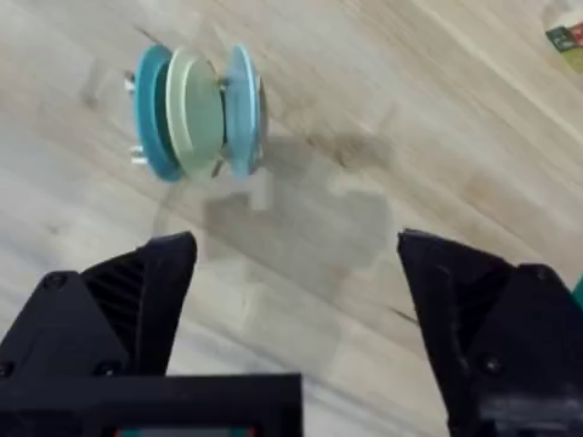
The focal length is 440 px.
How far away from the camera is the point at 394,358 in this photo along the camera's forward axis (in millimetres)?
522

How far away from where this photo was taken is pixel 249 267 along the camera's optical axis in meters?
0.476

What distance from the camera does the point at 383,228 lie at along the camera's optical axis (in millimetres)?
494

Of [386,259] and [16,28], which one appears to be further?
[386,259]

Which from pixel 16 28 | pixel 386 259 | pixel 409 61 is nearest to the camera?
pixel 16 28

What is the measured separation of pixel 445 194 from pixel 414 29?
0.594 feet

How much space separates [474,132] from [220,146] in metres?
0.292

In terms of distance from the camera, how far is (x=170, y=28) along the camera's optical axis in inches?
16.68

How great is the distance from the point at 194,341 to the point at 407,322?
0.242 meters

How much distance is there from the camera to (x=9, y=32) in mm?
402

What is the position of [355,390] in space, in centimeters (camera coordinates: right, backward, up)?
(7.4, -52.0, -20.0)

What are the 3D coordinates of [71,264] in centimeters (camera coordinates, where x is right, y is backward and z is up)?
(-22.0, -44.5, -4.5)

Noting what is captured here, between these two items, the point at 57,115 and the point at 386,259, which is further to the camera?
the point at 386,259

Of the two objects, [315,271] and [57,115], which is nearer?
[57,115]

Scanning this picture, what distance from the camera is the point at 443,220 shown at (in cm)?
50.5

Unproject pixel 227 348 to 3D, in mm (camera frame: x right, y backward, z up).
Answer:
(-69, -486, -142)

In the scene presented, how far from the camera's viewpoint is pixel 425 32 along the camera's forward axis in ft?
1.528

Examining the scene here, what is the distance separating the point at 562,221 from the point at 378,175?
242mm

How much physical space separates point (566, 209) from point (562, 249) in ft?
0.162

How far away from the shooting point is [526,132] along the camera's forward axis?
19.85 inches

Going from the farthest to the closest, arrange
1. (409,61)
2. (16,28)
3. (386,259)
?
(386,259) → (409,61) → (16,28)

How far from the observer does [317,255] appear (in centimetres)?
48.6

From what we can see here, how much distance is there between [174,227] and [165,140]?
0.430 feet
